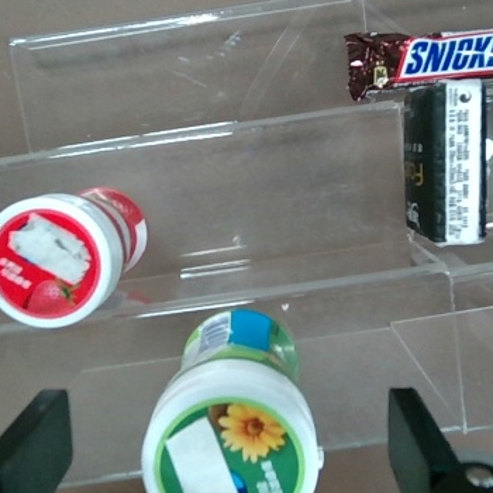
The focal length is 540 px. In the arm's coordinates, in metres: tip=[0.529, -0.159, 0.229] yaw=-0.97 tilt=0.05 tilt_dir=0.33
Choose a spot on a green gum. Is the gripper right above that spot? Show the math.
Green gum: at (231, 447)
Going straight down, the gripper lands at: (233, 377)
Gap right in the picture ≈ -0.001 m
Gap up in the picture ≈ -0.019 m
Picture right, in the arm's axes = (cos(yaw), sin(yaw)) = (cos(-0.97), sin(-0.97)) = (0.565, -0.825)
Picture up, in the arm's axes = (-sin(yaw), cos(yaw)) = (0.825, 0.565)
Move = gap right × picture right + gap up × picture up = -0.001 × (0.565, -0.825) + (-0.019) × (0.825, 0.565) = (-0.016, -0.010) m
Target = tip + move = (0.529, -0.159) + (-0.016, -0.010) = (0.513, -0.169) m
Distance to move = √((-0.016)² + (-0.010)²) = 0.019 m
Lined up (within 0.02 m)? 0.019 < 0.02, so yes
